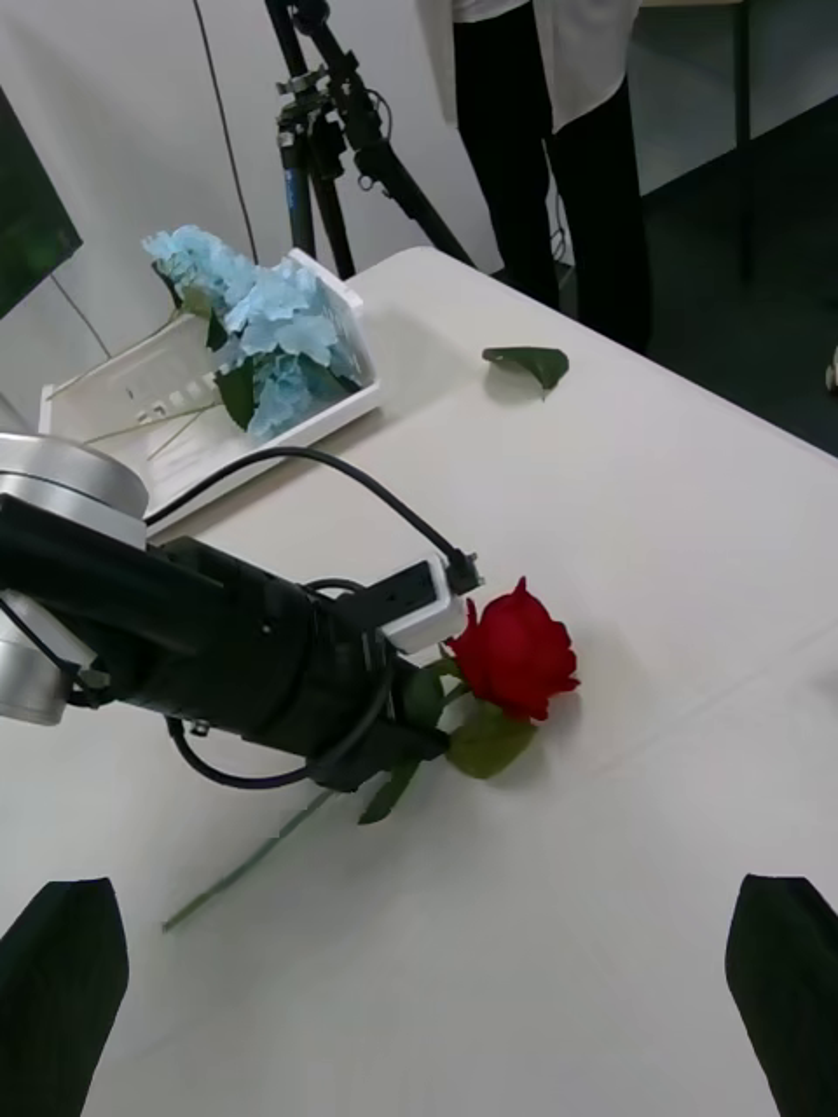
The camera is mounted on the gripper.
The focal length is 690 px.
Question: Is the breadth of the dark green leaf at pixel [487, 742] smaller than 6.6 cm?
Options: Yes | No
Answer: Yes

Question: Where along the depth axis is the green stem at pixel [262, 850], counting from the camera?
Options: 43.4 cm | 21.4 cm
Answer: 43.4 cm

